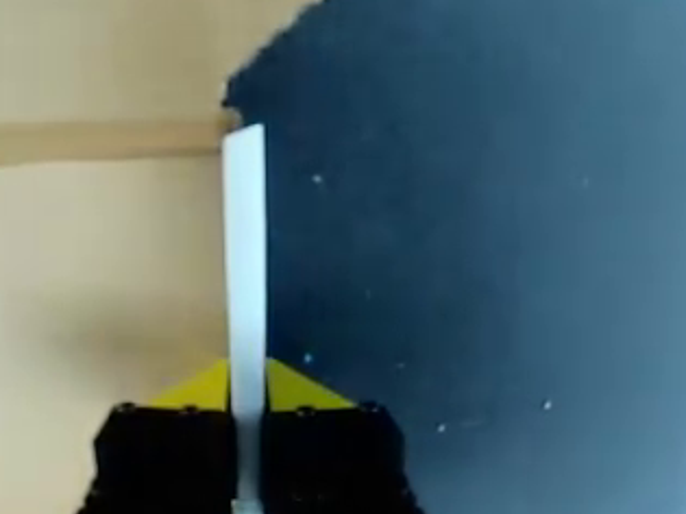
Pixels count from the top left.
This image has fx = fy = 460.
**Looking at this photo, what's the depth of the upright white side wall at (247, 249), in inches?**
3.1

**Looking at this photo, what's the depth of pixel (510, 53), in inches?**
4.5

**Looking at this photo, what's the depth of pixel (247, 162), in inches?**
3.0

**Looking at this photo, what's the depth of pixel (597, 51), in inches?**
4.8

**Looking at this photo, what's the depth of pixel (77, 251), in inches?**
3.9

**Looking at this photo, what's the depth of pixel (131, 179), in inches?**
3.9

